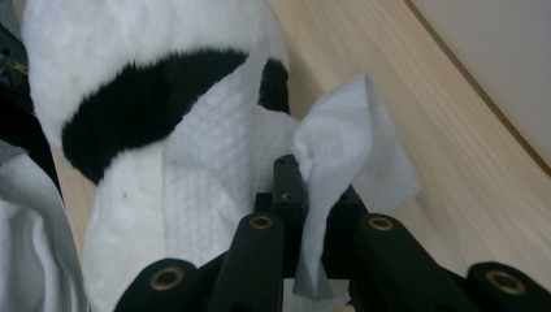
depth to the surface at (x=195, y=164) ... 4 inches.
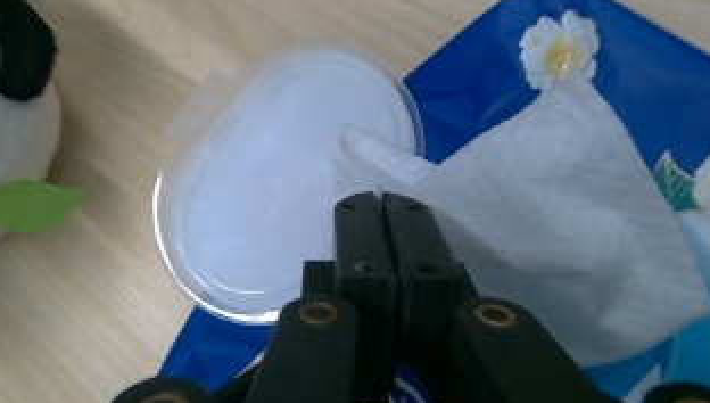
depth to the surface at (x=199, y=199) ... 6 inches.
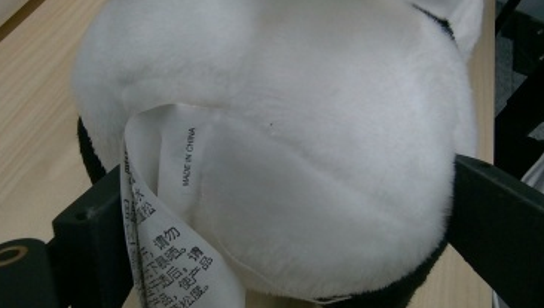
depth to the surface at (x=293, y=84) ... 3 inches.
